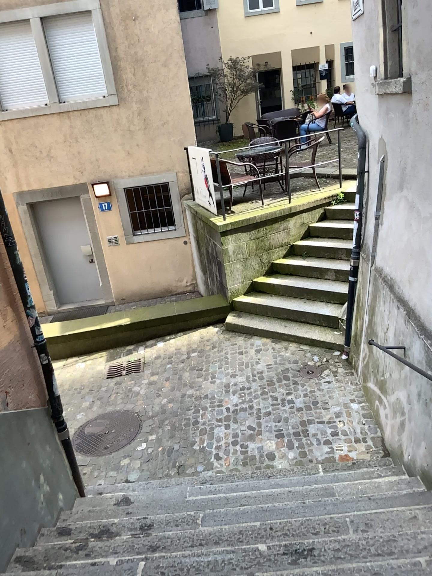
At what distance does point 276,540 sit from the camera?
248cm

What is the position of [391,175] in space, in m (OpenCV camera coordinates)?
(1.47, -0.88, 4.00)

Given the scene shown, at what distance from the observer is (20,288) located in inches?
133

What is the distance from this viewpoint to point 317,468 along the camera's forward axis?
388cm

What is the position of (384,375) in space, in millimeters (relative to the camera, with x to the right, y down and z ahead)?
(1428, 791, 4039)

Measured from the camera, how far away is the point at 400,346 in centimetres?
371

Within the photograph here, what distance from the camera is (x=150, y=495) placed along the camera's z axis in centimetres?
364

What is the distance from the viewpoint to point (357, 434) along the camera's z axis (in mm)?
4301

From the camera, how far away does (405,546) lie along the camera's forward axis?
2.28 metres

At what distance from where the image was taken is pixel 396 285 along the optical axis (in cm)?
390

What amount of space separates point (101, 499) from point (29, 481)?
78cm

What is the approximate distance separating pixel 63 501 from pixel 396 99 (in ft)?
12.9

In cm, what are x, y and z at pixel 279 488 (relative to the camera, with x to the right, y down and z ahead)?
(46, 147, 343)

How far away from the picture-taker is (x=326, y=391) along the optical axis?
4977 millimetres

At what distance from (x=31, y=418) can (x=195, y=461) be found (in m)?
1.67

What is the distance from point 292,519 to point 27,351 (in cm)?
200

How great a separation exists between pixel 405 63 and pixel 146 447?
3911 mm
